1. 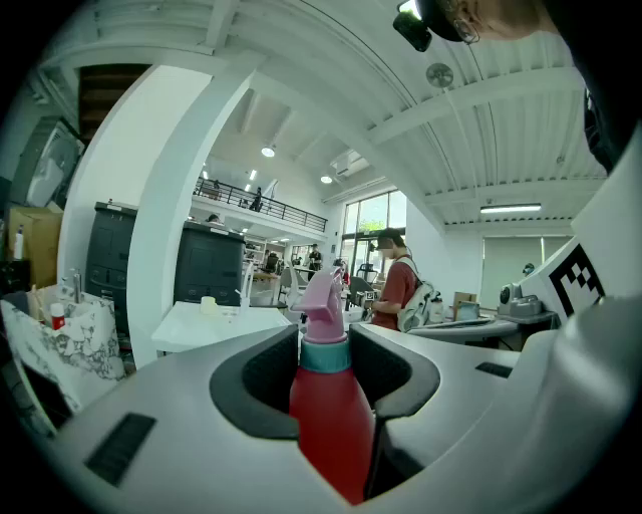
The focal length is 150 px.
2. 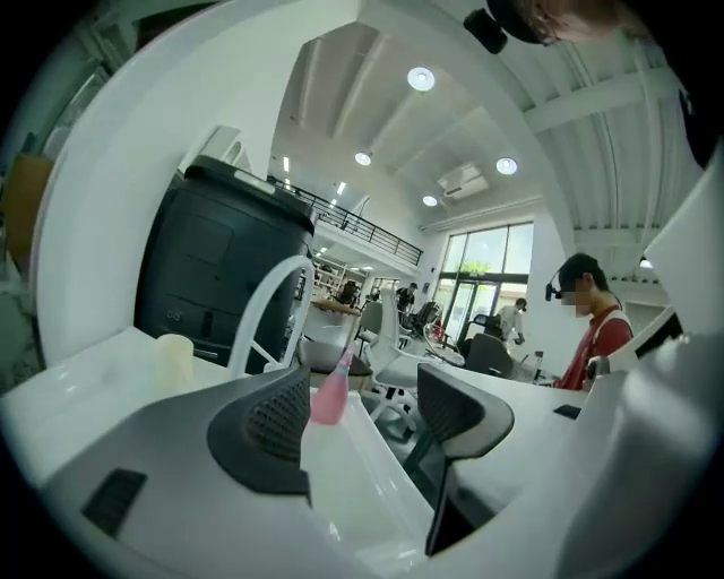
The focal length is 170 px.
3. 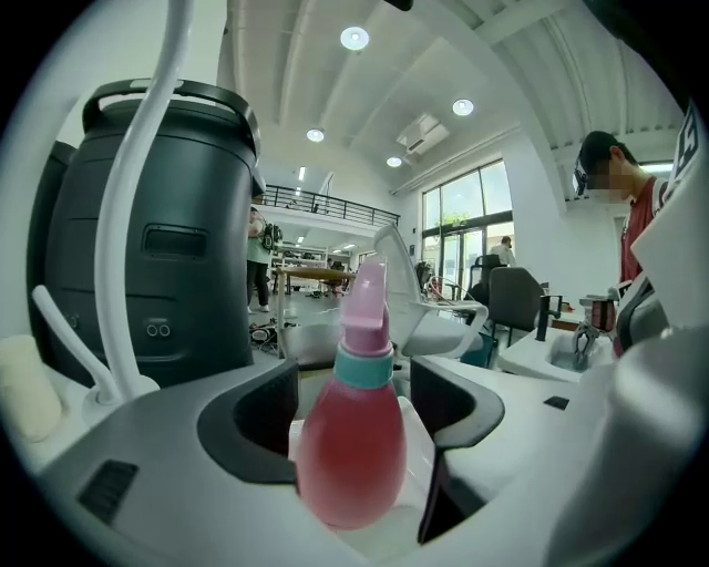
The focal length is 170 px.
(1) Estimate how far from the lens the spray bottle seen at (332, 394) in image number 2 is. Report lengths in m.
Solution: 0.37m.
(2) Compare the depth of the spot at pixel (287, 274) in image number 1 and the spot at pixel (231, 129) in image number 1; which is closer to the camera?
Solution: The spot at pixel (287, 274) in image number 1.
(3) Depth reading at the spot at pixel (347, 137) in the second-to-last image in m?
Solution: 4.48m.
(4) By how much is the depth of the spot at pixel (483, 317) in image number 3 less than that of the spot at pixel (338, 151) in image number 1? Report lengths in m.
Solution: 4.58m.
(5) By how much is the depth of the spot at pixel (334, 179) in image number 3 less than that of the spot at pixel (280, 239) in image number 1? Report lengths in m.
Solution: 1.75m.
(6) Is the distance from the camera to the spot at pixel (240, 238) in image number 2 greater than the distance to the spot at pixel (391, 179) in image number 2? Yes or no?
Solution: No.
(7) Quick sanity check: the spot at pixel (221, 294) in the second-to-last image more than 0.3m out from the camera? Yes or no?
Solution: Yes.
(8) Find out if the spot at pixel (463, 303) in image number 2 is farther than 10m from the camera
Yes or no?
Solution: No.
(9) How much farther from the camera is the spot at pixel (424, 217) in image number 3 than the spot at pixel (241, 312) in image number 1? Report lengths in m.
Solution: 5.00m.
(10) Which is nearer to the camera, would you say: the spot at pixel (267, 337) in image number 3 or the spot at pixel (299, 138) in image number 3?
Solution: The spot at pixel (267, 337) in image number 3.
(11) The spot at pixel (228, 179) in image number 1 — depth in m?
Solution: 5.36m.
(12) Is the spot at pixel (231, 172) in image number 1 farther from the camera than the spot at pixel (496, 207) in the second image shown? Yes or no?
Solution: Yes.
